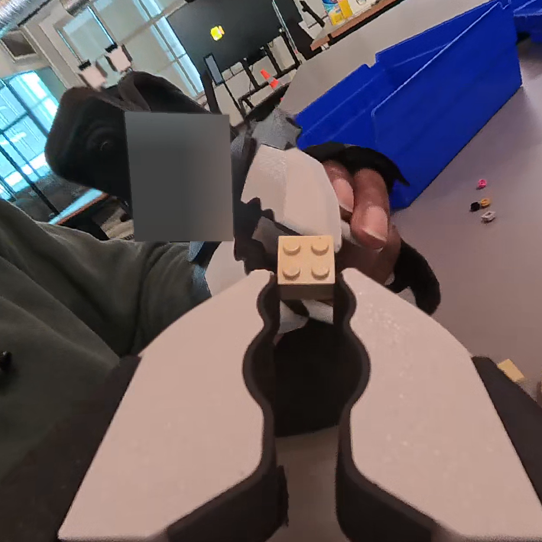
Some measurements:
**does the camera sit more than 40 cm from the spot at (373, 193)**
nope

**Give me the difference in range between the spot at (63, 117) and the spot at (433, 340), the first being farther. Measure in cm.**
13.9

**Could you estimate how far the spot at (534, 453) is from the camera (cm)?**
7.0

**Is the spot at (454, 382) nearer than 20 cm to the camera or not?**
yep

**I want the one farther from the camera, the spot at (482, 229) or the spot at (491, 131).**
spot at (491, 131)

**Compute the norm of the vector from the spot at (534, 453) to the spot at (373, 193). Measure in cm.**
14.2

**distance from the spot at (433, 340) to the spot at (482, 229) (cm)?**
30.7

